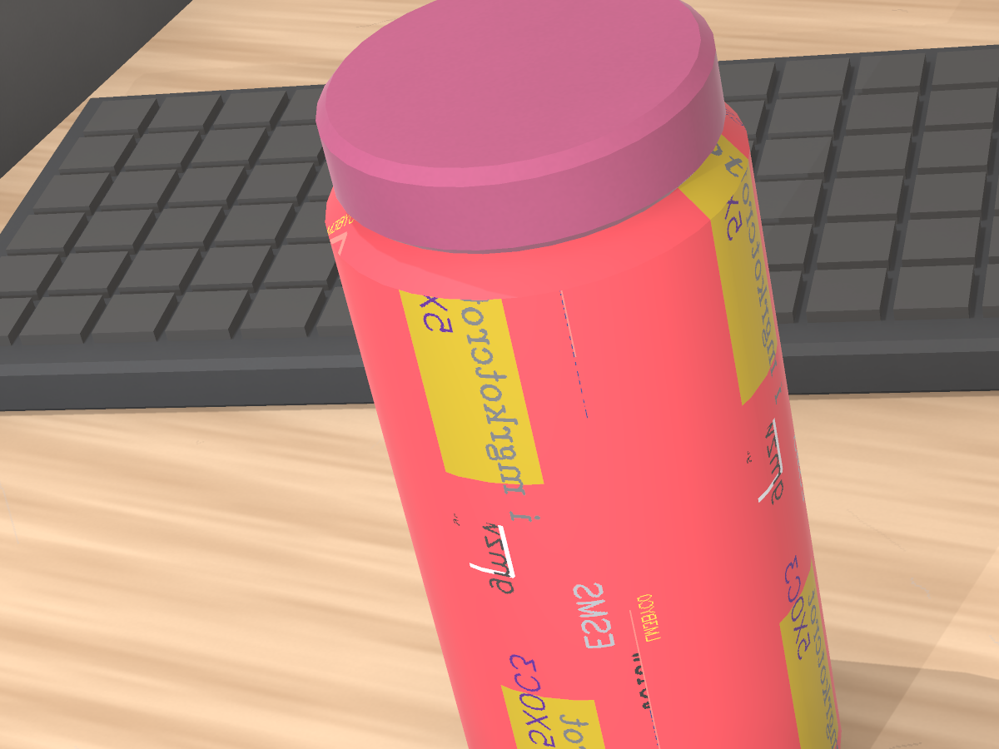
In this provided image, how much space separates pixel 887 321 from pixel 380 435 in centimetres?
11.7

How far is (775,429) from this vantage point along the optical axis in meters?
0.41

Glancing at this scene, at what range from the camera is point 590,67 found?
1.269ft

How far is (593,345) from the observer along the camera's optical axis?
382 millimetres

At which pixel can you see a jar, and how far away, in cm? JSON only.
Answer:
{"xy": [580, 374], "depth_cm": 38.4}

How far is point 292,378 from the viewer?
0.59 m

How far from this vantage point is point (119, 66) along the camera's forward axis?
758 mm

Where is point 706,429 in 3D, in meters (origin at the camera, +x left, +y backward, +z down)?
(-0.032, -0.399, 0.008)

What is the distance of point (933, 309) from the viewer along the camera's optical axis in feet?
1.81

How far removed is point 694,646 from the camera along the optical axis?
41.9 cm

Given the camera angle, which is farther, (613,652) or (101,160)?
(101,160)

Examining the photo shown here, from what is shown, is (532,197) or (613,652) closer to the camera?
(532,197)

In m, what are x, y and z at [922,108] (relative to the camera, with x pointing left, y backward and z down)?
(-0.103, -0.625, -0.065)

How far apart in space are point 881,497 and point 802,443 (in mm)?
26

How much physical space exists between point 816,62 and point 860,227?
7.9 cm

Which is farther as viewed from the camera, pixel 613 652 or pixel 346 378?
pixel 346 378

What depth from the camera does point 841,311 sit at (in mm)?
557

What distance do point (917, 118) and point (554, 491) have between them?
256 millimetres
